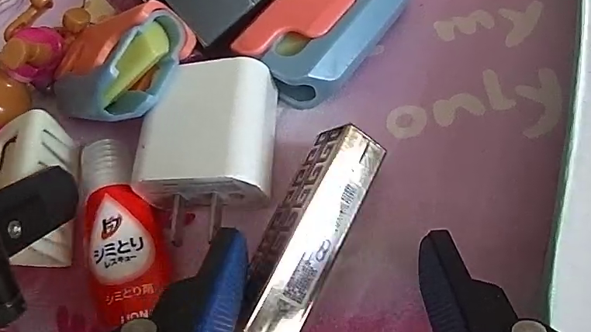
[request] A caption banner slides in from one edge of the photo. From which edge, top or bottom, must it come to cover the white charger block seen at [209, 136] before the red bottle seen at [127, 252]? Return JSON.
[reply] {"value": "top"}
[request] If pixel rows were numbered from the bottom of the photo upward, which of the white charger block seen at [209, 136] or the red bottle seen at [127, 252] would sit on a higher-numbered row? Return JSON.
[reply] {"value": "the white charger block"}
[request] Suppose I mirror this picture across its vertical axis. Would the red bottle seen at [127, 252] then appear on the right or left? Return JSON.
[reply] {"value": "right"}
